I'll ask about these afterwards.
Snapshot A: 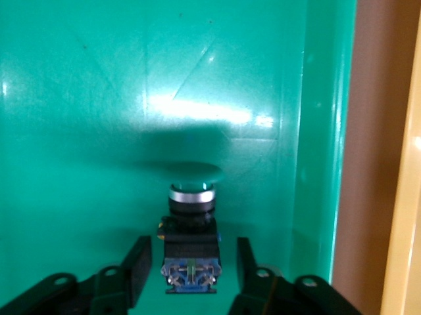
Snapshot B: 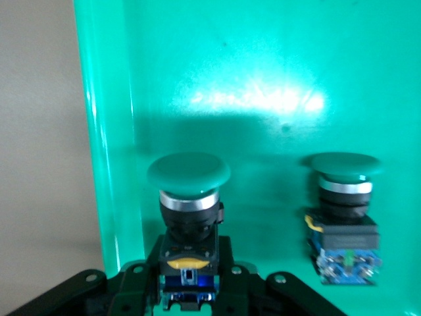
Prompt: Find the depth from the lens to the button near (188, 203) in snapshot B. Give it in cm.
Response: around 11.6 cm

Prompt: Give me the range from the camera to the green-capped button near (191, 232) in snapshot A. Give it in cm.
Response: around 15.6 cm

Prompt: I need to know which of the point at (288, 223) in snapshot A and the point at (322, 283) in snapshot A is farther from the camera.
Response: the point at (288, 223) in snapshot A

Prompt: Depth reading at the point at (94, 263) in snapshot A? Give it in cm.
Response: around 18.2 cm

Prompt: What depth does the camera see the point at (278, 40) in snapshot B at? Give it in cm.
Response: around 16.6 cm

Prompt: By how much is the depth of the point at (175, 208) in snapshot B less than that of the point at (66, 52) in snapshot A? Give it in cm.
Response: 4.6 cm

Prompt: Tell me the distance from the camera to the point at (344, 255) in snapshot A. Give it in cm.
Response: around 18.9 cm

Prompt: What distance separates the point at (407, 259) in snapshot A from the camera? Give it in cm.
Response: around 19.0 cm

